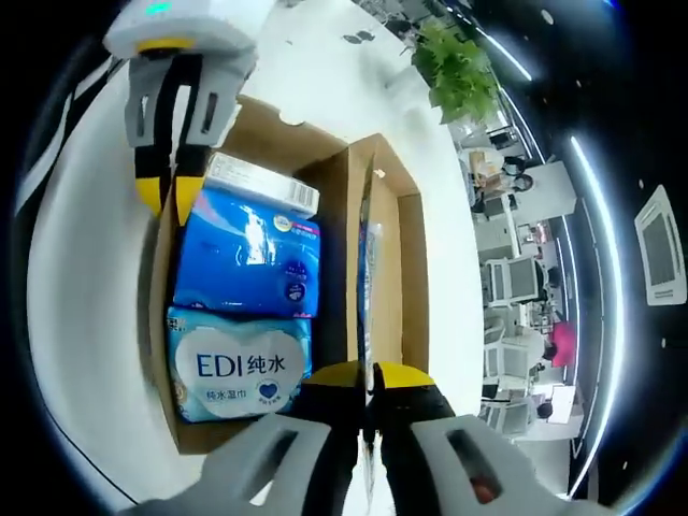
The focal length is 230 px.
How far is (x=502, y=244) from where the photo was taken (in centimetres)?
240.0

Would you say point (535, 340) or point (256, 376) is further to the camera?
point (535, 340)

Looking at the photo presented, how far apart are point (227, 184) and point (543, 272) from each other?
252.9 centimetres

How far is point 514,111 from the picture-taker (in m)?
3.484

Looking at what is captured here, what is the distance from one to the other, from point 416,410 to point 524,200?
5.075m

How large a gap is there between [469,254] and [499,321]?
6.483ft

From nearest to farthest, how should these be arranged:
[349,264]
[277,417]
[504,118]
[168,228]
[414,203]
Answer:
[277,417] → [168,228] → [349,264] → [414,203] → [504,118]

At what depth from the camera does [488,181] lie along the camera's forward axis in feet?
7.184

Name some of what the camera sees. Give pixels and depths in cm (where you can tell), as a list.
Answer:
- box (415, 269): 32.9 cm
- thin dark-green pack (367, 263)

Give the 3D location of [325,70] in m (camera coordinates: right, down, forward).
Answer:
(-0.078, -0.444, 0.381)

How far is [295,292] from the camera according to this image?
0.647 ft

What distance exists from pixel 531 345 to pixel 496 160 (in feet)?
6.433

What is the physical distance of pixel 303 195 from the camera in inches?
8.51

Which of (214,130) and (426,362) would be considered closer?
(214,130)

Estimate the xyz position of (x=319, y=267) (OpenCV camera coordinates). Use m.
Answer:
(-0.039, 0.005, 0.223)

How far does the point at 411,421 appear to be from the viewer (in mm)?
60

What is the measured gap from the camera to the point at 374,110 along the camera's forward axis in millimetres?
488

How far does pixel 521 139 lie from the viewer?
3.593m
